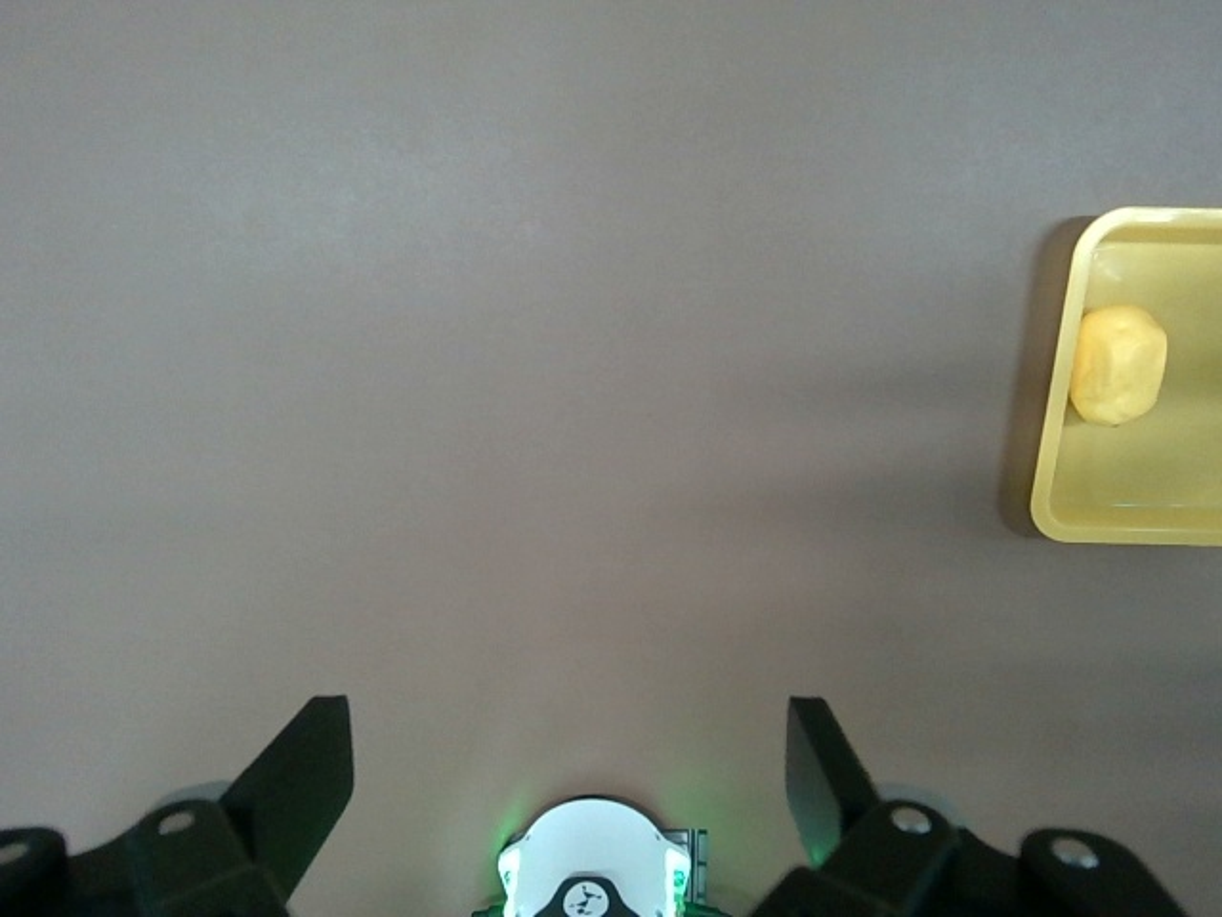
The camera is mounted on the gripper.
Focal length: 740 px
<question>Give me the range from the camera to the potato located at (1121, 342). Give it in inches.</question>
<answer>The potato located at (1121, 342) sits 21.5 inches from the camera.</answer>
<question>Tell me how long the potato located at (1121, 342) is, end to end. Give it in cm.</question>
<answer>The longest measurement of the potato located at (1121, 342) is around 9.0 centimeters.</answer>
